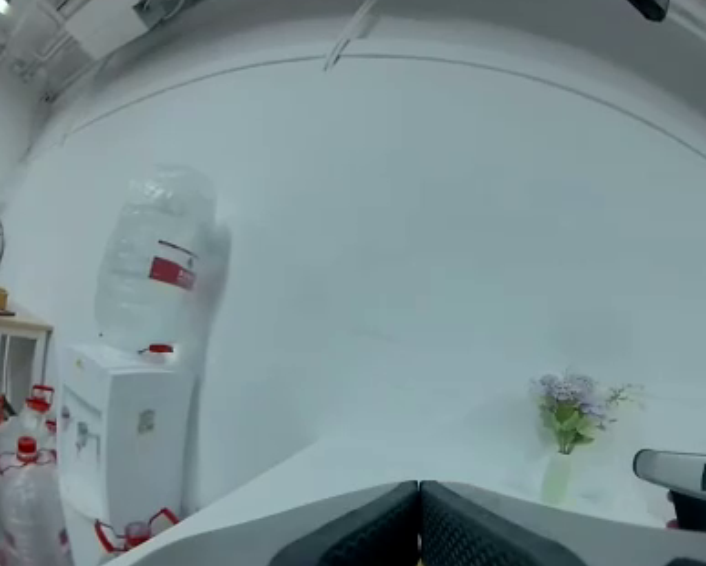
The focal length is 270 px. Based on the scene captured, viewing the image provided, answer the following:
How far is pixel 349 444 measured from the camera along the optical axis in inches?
24.50

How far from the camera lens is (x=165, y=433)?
0.65m

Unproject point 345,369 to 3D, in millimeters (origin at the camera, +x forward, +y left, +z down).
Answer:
(684, 23, 218)

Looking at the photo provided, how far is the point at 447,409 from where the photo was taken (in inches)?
23.24

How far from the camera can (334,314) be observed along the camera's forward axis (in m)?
0.74

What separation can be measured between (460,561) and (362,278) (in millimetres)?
703

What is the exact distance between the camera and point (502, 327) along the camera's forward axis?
2.032 ft

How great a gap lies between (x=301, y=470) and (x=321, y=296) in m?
0.44

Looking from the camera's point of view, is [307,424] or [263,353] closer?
[307,424]

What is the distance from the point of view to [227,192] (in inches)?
38.59

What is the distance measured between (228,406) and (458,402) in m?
0.64

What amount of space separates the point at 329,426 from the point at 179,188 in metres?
0.76

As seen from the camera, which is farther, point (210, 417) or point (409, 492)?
point (210, 417)

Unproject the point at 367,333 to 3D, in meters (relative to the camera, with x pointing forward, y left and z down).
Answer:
(0.699, -0.035, 0.127)

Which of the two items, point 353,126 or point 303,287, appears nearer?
point 303,287

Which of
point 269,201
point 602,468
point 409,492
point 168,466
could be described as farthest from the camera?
point 269,201

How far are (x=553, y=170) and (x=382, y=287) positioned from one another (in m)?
0.66

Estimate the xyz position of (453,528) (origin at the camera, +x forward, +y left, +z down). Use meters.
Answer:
(0.061, -0.029, 0.077)

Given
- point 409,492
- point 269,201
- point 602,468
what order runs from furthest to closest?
point 269,201 > point 602,468 > point 409,492

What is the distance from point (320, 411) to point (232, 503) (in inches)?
14.82

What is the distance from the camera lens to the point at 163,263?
0.70 meters

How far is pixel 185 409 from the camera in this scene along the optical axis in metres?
0.73

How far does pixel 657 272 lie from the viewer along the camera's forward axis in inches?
21.46
